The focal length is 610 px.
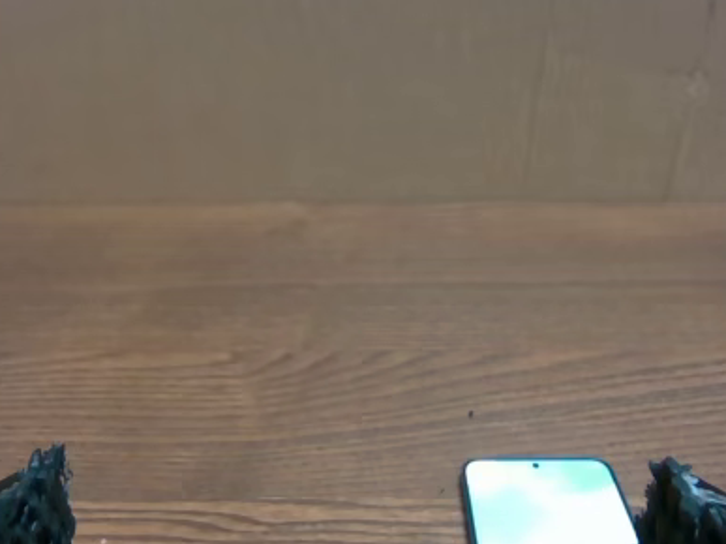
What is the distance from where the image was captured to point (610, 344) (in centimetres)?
40.9

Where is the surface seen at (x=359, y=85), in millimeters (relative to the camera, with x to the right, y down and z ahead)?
(-4, -176, 577)

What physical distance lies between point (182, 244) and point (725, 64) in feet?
1.731

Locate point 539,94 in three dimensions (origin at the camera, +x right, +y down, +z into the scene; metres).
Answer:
(0.167, -0.168, 0.581)

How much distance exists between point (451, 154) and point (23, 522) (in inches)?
22.14

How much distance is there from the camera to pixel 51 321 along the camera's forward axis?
0.439 meters

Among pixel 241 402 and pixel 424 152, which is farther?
pixel 424 152

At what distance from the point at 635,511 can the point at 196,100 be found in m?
0.498

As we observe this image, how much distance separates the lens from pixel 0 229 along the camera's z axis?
22.75 inches

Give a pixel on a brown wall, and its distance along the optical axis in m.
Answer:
(323, 74), 0.573 m

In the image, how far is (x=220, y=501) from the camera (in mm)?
299

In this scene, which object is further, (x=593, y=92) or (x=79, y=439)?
(x=593, y=92)

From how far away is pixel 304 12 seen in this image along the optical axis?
0.548 metres

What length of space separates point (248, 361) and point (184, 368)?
1.60 inches

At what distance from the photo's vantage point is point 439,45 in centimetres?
56.1

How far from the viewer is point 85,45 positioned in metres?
0.561

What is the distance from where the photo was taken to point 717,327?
426 mm

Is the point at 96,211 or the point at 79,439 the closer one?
the point at 79,439
